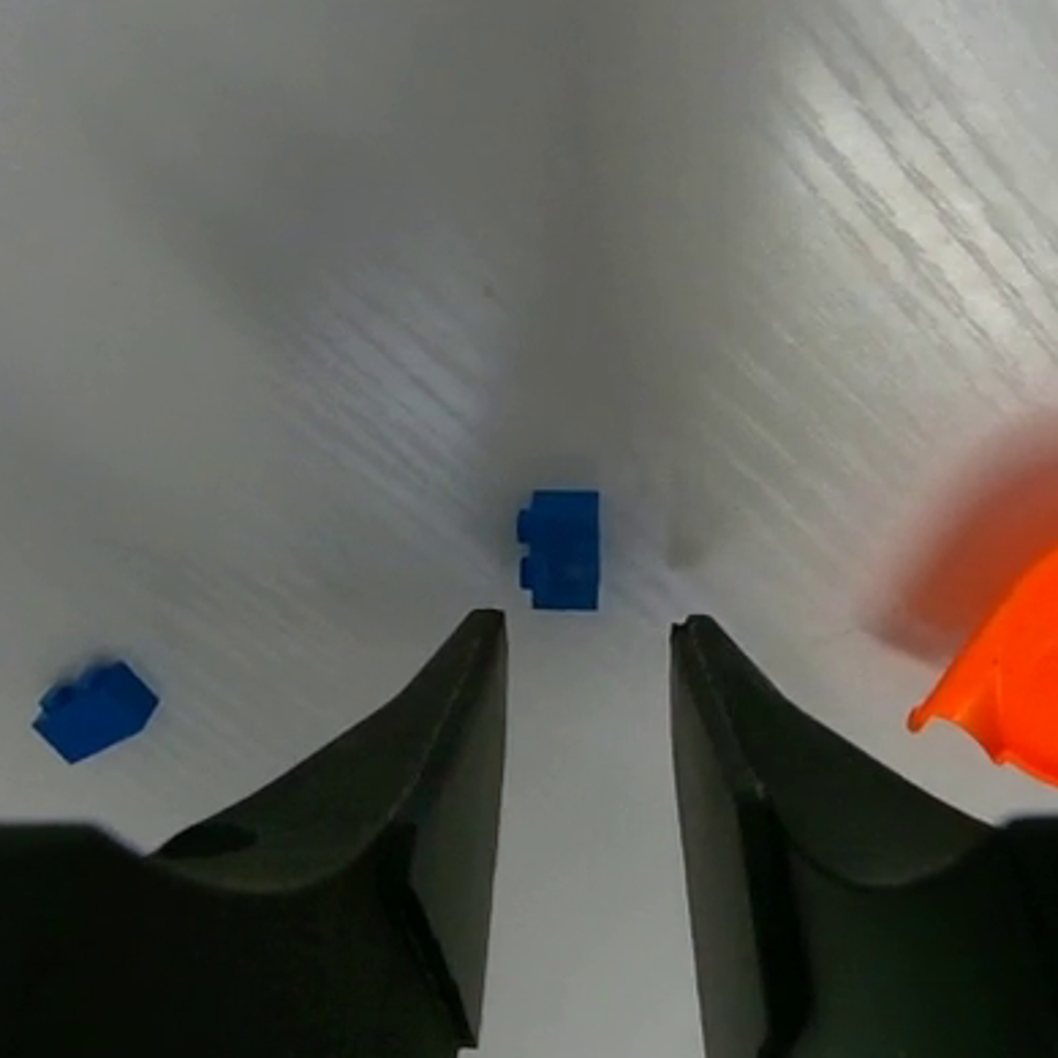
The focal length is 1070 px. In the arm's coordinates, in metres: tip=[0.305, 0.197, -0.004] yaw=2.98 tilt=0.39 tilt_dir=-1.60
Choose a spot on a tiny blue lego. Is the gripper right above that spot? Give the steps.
Tiny blue lego: pixel (561, 520)
Spot straight below the gripper: (590, 599)
Error right in the image ≈ -0.004 m
Error up in the image ≈ 0.013 m
Image right, in the arm's axes = (cos(yaw), sin(yaw)) = (cos(2.98), sin(2.98)) = (-0.987, 0.161)
Image up, in the arm's axes = (-sin(yaw), cos(yaw)) = (-0.161, -0.987)
Move = error right × image right + error up × image up = -0.004 × (-0.987, 0.161) + 0.013 × (-0.161, -0.987) = (0.002, -0.013) m
Target = tip + move = (0.305, 0.197) + (0.002, -0.013) = (0.307, 0.184) m
Distance to move = √(0.002² + (-0.013)²) = 0.013 m
Lined up (within 0.02 m)? 0.013 < 0.02, so yes
